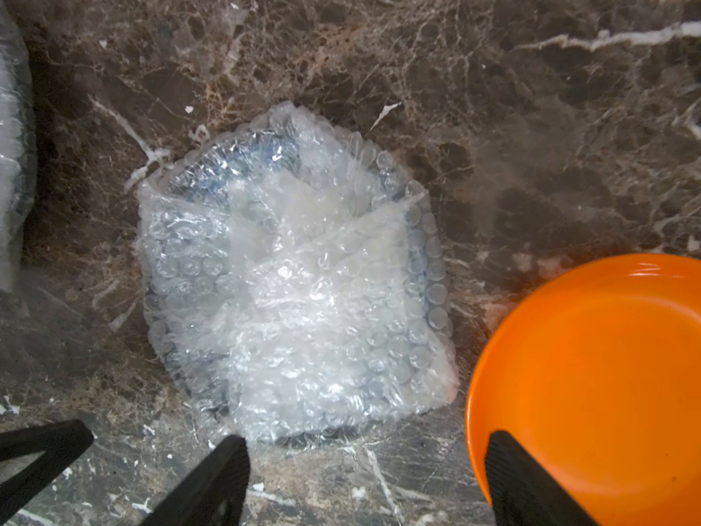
How far is the bubble wrap at (296, 276) laterally from where the fingertips are? -> My estimate is 3.1 cm to the left.
Distance from the end of the fingers to the orange plate at (644, 373), please. -> About 15.5 cm.
What is the projected distance from the fingertips to the bubble wrap at (296, 276) along the approach direction? -> About 6.2 cm.
